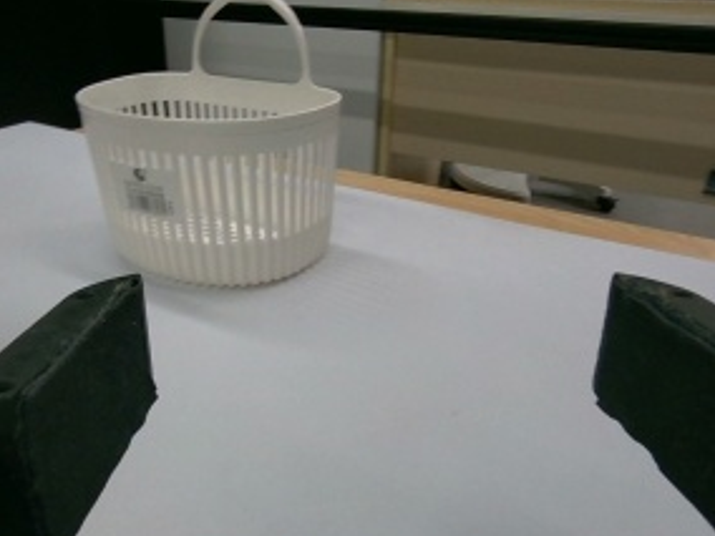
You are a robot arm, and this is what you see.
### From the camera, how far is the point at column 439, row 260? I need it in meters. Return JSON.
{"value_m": 0.363}

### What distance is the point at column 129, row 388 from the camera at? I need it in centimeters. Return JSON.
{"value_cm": 8.6}

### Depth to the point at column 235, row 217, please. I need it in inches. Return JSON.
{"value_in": 11.5}

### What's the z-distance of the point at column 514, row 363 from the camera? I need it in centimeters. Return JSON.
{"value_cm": 27.0}

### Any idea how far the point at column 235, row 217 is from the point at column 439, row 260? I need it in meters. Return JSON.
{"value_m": 0.140}

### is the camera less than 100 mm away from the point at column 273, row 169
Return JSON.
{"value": false}

